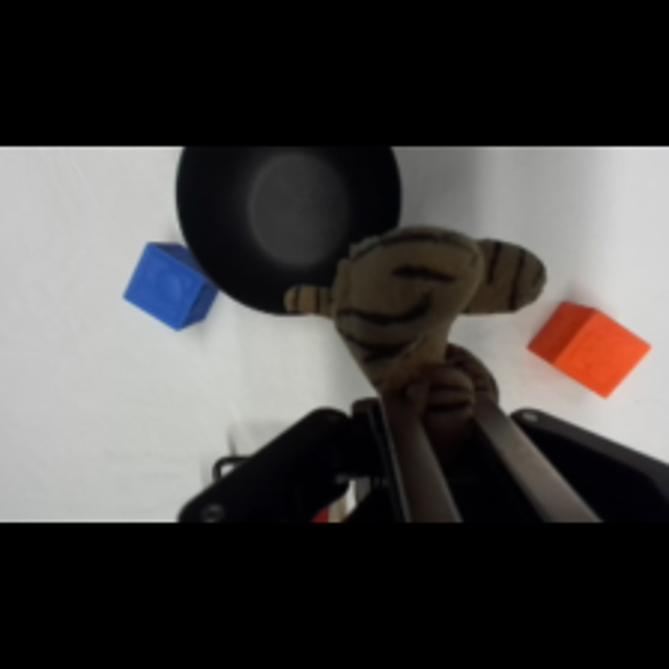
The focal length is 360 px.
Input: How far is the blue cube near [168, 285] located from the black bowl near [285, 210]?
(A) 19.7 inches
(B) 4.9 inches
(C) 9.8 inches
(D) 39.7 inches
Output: B
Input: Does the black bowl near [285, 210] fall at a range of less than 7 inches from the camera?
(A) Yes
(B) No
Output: B
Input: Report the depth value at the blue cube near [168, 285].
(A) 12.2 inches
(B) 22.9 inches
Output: A
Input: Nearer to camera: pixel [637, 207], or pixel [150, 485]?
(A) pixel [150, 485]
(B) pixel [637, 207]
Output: B
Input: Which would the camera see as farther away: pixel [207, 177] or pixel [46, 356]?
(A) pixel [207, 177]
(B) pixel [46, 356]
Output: B
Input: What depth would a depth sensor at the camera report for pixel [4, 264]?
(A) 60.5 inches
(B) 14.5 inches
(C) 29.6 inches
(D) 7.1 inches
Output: B
